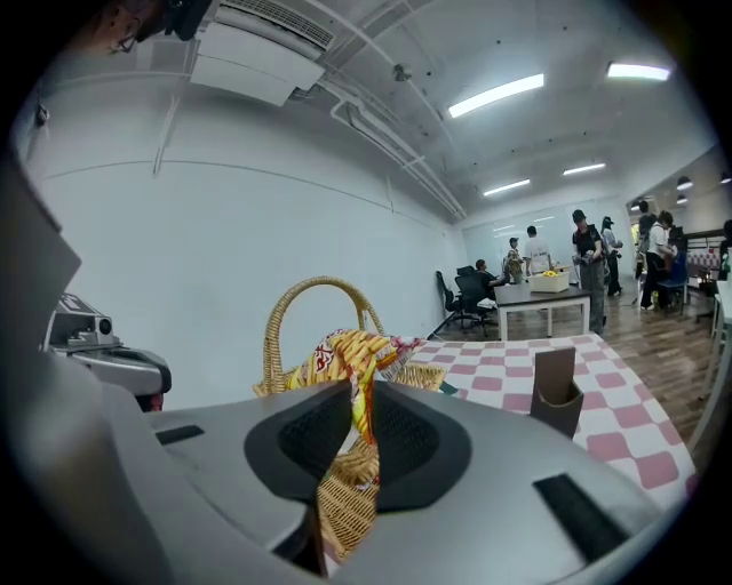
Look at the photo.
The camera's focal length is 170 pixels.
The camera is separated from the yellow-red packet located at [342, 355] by 11.6 centimeters.
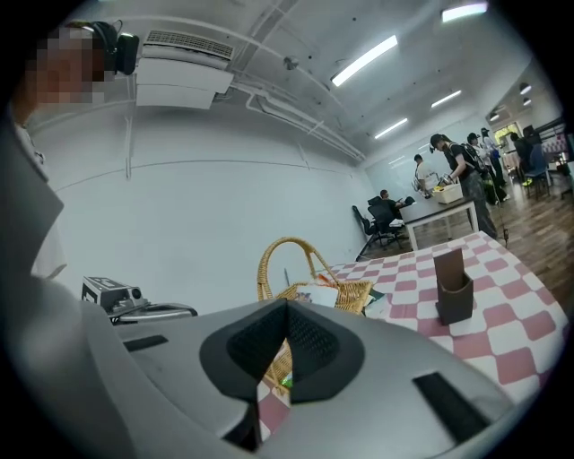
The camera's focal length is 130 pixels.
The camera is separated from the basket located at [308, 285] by 24.3 centimeters.
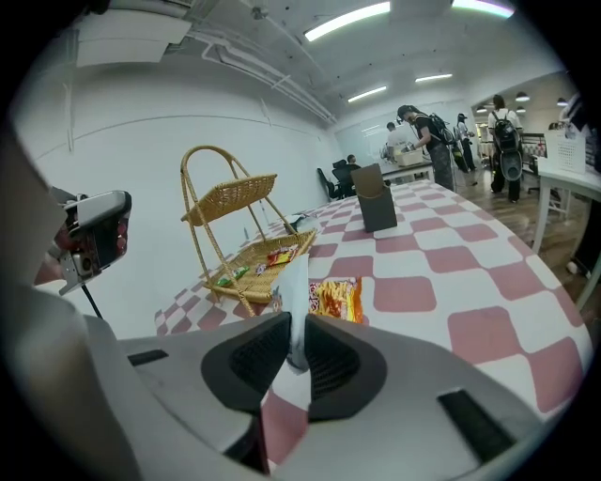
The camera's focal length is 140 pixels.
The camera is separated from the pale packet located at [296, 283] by 11.6 centimeters.
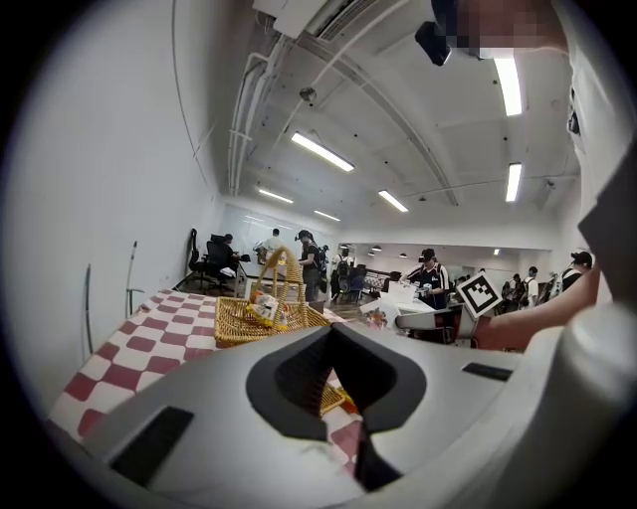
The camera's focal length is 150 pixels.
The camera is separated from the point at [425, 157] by 230.1 centimeters.
